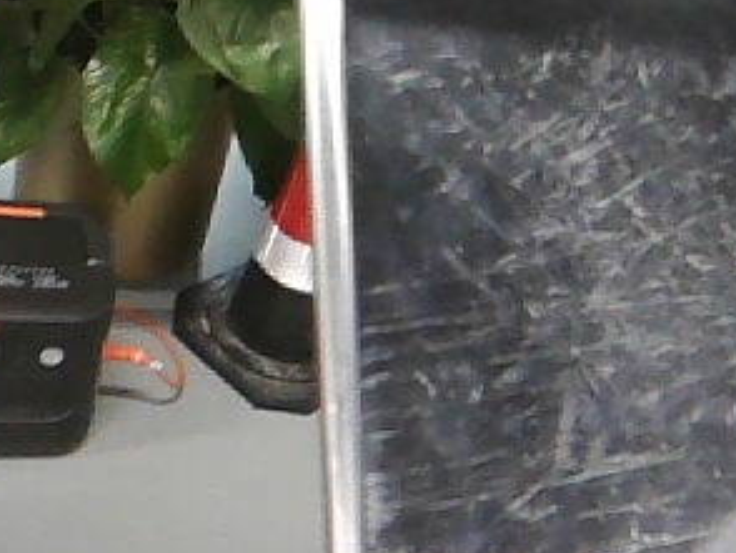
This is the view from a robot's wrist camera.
> I'd like the distance from the camera to the point at (404, 153). Report lengths in m.
0.18 m.
> what is distance of the point at (577, 321) to the camera
Report lengths in m.
0.17 m.
> distance from camera to the point at (459, 404) in m?
0.17 m.
> I'm checking: the point at (699, 276) further than 0.4 m from the camera? (yes/no)
No.
